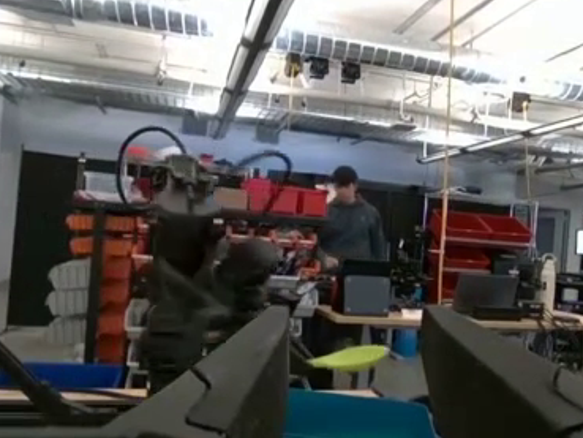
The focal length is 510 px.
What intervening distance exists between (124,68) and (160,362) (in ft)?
14.316

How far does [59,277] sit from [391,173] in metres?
3.536

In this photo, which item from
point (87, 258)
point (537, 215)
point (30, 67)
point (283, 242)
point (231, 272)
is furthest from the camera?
point (537, 215)

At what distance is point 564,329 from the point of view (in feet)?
8.500

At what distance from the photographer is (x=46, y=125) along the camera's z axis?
5048 mm

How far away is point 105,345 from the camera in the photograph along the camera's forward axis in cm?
256.4

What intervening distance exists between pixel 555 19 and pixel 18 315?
14.665ft

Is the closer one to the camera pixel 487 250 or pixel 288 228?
pixel 288 228

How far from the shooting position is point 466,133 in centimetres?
511.0

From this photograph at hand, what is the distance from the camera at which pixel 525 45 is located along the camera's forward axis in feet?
13.317

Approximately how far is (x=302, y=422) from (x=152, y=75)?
438.5 cm

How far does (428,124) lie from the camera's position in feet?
16.243

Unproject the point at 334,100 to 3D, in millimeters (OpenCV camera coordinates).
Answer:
(403, -1111, 4851)

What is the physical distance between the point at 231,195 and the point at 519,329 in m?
1.535

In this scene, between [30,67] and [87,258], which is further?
[30,67]

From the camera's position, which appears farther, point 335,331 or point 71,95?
point 71,95

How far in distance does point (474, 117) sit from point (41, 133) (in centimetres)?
418.4

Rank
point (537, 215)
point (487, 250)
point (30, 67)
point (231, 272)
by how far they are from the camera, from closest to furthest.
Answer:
1. point (231, 272)
2. point (487, 250)
3. point (30, 67)
4. point (537, 215)

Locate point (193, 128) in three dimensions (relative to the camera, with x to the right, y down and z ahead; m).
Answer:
(-0.985, -0.902, 5.214)

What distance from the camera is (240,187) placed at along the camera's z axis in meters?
2.394

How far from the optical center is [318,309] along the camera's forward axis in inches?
94.88

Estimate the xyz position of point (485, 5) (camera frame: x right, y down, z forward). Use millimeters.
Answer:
(1367, -1497, 3599)

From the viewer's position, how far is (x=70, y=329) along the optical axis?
2600 millimetres
